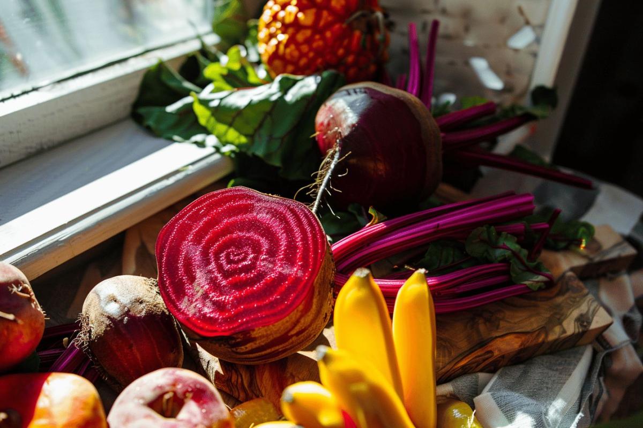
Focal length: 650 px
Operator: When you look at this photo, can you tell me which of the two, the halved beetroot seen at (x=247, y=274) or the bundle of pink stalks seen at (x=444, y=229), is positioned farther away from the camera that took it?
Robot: the bundle of pink stalks
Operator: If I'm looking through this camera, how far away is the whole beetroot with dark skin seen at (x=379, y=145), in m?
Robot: approx. 0.375 metres
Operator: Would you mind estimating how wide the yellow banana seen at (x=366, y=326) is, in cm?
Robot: approx. 2.5 centimetres
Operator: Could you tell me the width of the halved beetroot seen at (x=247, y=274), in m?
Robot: approx. 0.089 metres
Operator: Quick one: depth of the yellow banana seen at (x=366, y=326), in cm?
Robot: approx. 28.2 centimetres
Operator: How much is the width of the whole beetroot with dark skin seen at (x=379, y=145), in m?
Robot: approx. 0.080 metres
